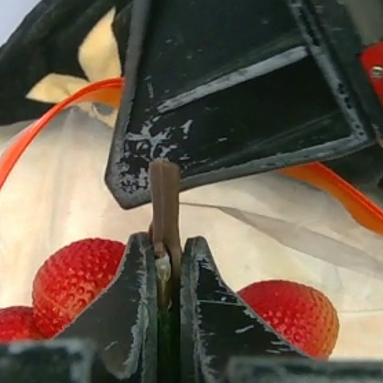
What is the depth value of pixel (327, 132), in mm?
121 mm
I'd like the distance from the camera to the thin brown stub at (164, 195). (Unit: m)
0.125 m
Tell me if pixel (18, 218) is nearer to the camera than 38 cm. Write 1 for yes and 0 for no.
0
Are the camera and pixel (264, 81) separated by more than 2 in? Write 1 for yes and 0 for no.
1
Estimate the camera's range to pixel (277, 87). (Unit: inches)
4.8 in
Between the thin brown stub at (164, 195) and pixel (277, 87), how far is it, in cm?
3.5 cm
